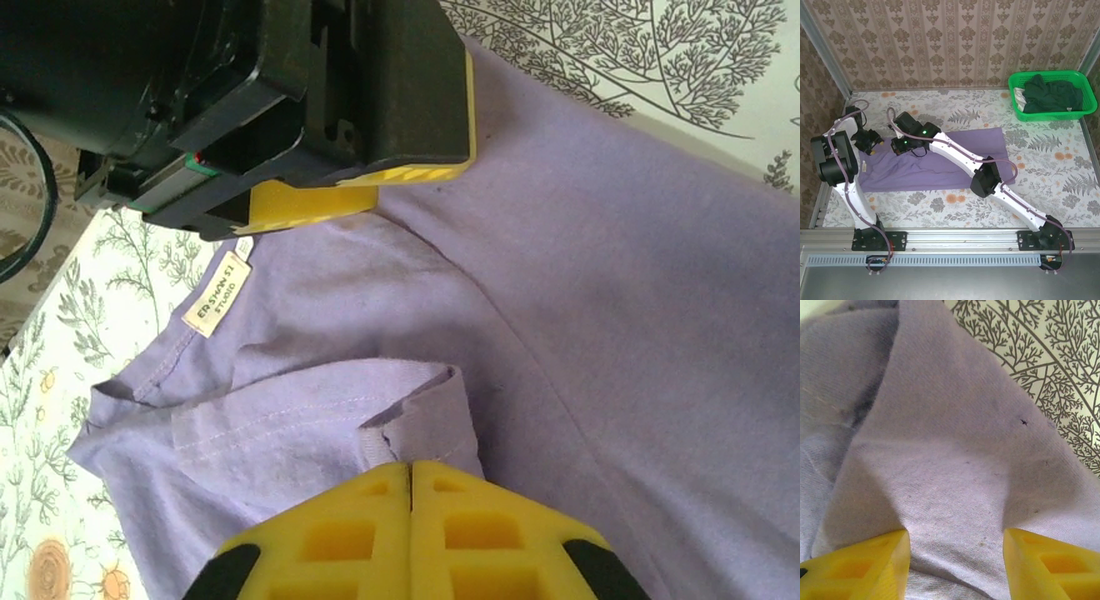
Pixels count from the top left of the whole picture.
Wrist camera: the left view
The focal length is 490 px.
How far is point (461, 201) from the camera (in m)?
0.183
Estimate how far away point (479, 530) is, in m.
0.071
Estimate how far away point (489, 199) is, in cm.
17.8
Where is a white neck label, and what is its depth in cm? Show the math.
Pixel: (215, 301)
Endpoints: (194, 329), (242, 260)
Apparent size = sqrt((242 - 194)^2 + (329 - 260)^2) = 84 px
True size ≈ 4.2 cm
Distance = focal length * true size / apparent size = 490 * 4.2 / 84 = 24.5 cm
